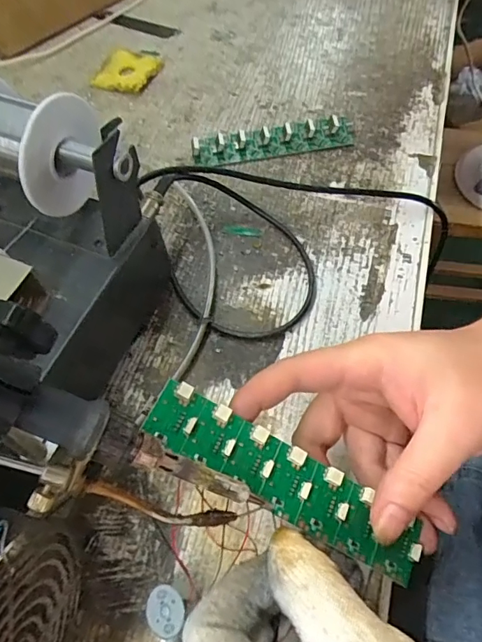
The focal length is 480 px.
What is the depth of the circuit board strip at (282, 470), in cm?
21.4
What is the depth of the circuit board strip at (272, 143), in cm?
41.5
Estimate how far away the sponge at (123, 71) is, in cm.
47.9
